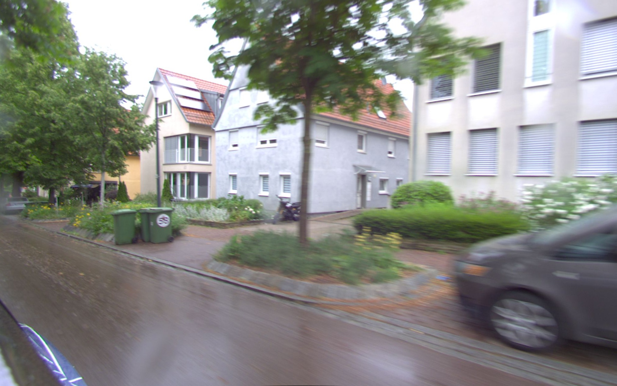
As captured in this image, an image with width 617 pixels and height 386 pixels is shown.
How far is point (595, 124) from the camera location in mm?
9215

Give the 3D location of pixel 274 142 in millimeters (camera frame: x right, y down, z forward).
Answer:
(-1663, -2674, 18038)

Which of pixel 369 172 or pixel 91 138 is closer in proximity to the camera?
pixel 91 138

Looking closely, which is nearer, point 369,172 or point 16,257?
point 16,257

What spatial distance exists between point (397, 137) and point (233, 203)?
1245 cm

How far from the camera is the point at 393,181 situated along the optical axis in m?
22.4

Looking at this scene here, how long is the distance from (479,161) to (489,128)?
113 centimetres

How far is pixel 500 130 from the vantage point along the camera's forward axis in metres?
10.8

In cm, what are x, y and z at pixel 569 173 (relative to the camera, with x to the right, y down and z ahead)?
(785, -54, 948)

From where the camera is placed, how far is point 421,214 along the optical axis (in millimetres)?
8499

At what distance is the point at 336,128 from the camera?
58.4ft

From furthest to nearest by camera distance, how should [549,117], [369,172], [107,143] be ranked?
1. [369,172]
2. [107,143]
3. [549,117]

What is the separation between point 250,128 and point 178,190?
31.6 feet

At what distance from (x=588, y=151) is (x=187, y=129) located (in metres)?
22.3

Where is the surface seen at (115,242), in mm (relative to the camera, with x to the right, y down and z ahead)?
(-5802, 1505, 9884)

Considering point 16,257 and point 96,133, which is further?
point 96,133

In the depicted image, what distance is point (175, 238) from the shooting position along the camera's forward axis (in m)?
11.1

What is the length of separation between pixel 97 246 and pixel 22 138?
13.7 m

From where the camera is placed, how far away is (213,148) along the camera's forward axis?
24.9 metres

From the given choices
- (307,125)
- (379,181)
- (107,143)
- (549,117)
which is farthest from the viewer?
(379,181)

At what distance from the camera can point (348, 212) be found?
18.8m

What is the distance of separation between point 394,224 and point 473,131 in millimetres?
5417

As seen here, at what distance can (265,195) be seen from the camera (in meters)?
18.1
